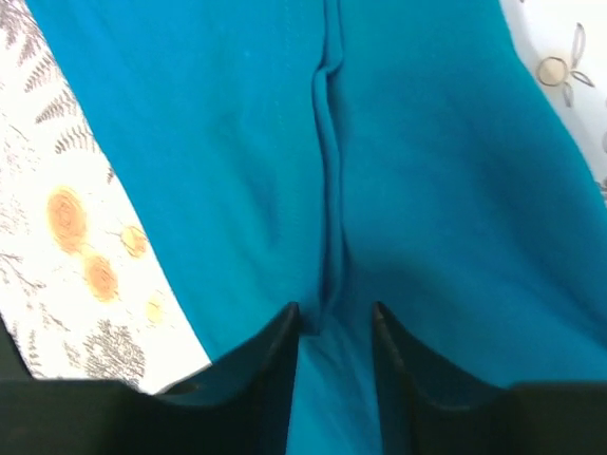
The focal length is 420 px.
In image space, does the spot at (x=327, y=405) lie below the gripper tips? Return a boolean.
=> True
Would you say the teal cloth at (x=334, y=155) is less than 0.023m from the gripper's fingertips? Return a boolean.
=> False
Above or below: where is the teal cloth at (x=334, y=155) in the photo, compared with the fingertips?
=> Above
